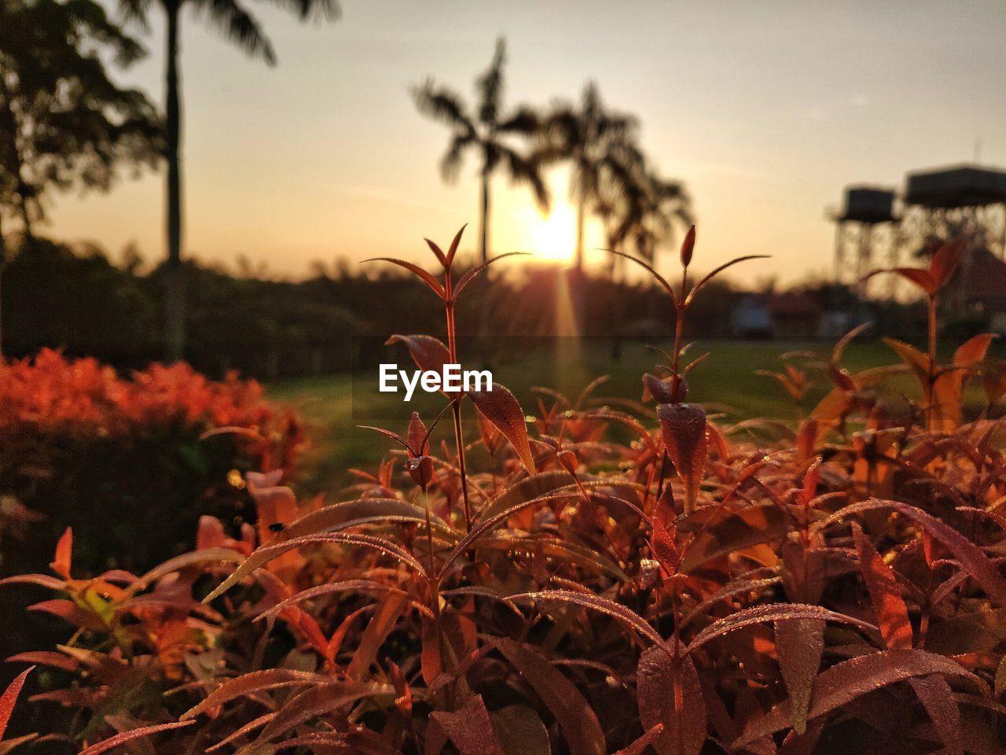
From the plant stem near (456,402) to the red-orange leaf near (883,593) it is 15.0 cm.
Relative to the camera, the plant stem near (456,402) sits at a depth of 31.9 cm.
